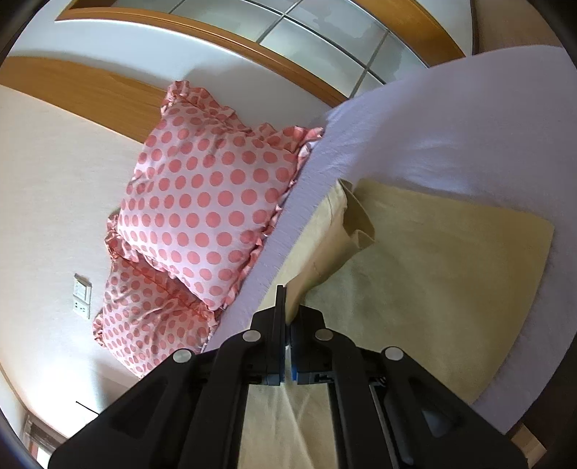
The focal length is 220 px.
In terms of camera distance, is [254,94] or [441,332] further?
[254,94]

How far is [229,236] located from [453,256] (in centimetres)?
35.6

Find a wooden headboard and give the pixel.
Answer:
[88, 93]

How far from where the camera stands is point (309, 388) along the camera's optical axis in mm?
139

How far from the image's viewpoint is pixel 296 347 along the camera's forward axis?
0.078 meters

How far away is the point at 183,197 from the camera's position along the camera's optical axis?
389 mm

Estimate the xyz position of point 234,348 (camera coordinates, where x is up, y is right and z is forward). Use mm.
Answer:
(-41, -19, 71)

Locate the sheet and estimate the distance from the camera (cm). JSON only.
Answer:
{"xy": [451, 144], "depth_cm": 11.6}

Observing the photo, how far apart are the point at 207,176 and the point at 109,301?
0.514 meters

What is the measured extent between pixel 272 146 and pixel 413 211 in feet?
1.120

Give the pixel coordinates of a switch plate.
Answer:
(83, 296)

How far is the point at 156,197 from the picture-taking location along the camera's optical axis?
1.317 ft

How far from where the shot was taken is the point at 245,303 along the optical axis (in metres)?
0.352

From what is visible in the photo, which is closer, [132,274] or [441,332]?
[441,332]

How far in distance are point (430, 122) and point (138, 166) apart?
1.756ft

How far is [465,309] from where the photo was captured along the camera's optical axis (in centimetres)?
7.5

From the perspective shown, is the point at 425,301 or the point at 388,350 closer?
the point at 388,350

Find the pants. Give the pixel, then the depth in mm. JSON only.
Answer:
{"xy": [415, 260], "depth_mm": 116}

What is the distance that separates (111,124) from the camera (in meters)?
0.432

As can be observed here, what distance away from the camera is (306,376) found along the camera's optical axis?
0.067 m

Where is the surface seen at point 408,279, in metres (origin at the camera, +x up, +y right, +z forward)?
(-0.026, 0.069, 0.114)
